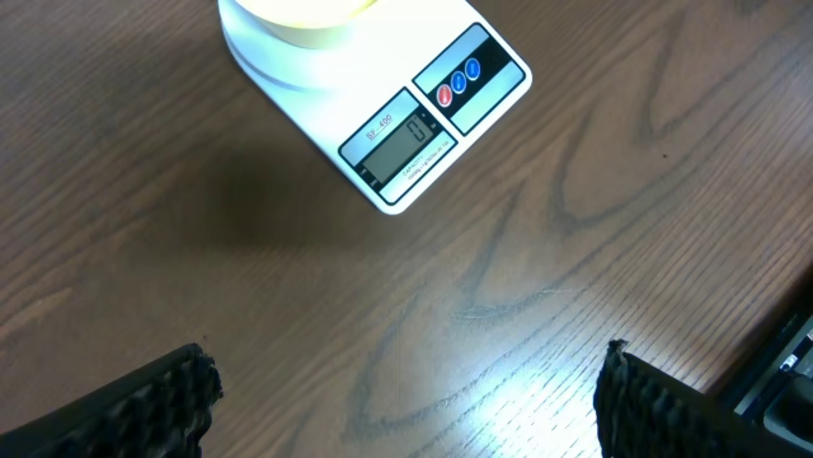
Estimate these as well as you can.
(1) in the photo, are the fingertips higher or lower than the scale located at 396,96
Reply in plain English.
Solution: The fingertips are lower in the photo.
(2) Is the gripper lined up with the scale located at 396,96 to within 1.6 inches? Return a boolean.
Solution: true
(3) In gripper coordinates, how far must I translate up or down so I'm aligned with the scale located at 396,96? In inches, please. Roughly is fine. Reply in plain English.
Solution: The up/down offset of the scale located at 396,96 from the tool axis, in the gripper's own frame, is 1 inch up.
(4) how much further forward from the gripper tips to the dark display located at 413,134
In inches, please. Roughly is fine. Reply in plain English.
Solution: The gripper's remaining advance to be level with the dark display located at 413,134 is 9 inches.
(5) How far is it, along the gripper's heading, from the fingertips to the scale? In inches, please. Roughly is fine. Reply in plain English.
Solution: The along-axis distance from the fingertips to the scale works out to 9 inches.
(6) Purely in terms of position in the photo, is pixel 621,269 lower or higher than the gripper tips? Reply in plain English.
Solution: In the photo, pixel 621,269 appears higher than the gripper tips.
